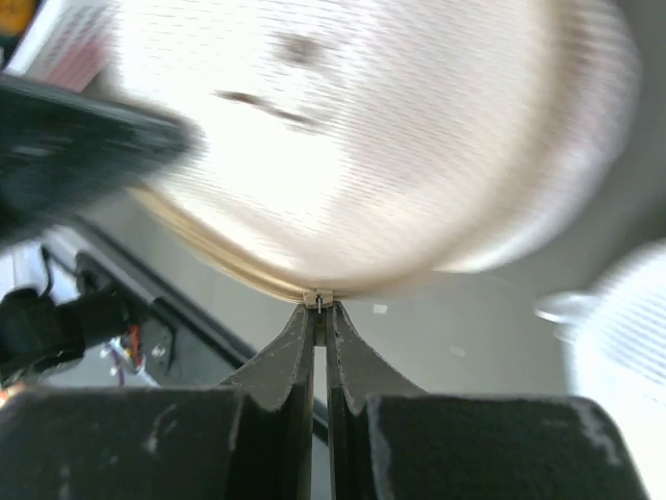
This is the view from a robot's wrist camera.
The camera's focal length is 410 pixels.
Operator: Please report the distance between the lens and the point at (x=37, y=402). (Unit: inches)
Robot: 1.3 in.
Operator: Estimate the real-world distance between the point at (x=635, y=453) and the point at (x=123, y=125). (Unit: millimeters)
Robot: 259 mm.
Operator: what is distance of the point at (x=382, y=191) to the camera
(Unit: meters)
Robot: 0.130 m.
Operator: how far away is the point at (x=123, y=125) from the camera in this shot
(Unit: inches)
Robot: 5.5 in.
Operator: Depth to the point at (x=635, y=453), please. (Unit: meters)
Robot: 0.189 m.
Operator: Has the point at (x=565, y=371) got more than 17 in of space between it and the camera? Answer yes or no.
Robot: No.
